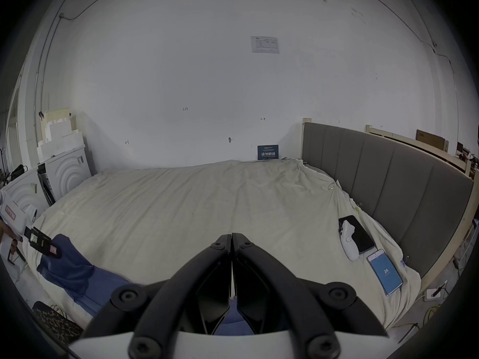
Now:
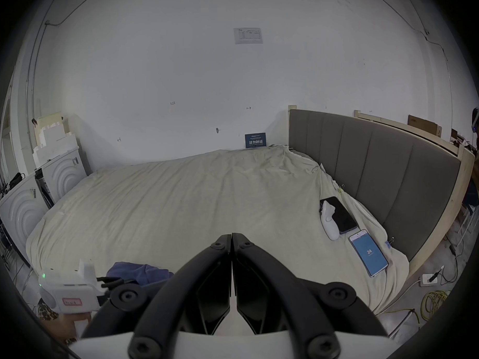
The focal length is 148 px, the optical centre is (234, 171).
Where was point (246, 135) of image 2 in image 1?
[259, 147]
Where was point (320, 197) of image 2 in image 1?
[338, 215]
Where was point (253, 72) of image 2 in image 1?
[269, 82]
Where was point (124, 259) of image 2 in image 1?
[128, 273]
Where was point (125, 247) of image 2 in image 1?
[130, 261]
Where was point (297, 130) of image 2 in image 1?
[312, 144]
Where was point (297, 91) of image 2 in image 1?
[312, 104]
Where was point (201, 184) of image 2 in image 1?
[213, 197]
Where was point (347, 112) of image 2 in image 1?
[359, 127]
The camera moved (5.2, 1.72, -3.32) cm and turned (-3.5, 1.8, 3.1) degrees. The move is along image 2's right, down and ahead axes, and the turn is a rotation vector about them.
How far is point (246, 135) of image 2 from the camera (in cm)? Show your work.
Match in image 1: (259, 147)
Lens distortion: small
Without the rotation = (259, 147) rotated by (3.5, -1.8, -3.1) degrees = (253, 137)
Disparity in x = 253 - 246 = 7 px, too small to triangulate
Estimated depth ≈ 121.6 cm
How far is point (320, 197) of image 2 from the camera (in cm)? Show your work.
Match in image 1: (338, 215)
Lens distortion: too large to triangulate
Estimated depth ≈ 50.1 cm
